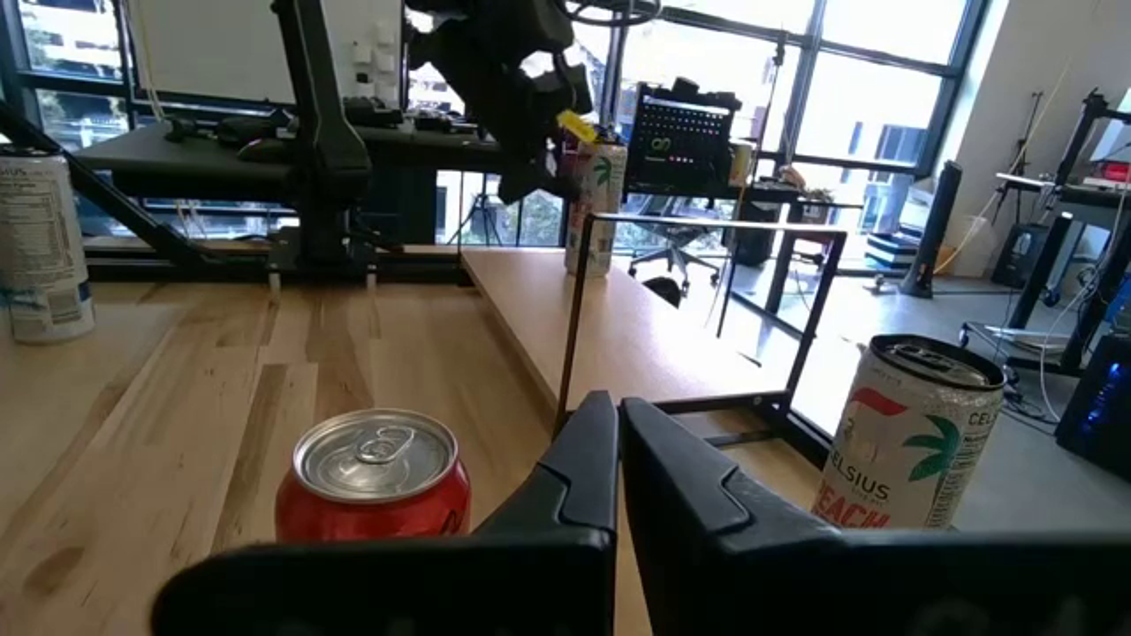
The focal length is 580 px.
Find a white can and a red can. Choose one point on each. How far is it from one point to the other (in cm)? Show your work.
White can: at (601, 186), depth ≈ 65.3 cm
Red can: at (380, 477), depth ≈ 18.3 cm
Gap across the image ≈ 22.2 cm
Depth gap = 65.3 - 18.3 = 47.0 cm
Total distance = √(gap across the image² + depth gap²) = √(22.2² + 47.0²) = 52.0 cm
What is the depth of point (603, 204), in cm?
66.1
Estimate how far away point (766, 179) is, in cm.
306.7
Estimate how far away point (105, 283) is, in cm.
61.3
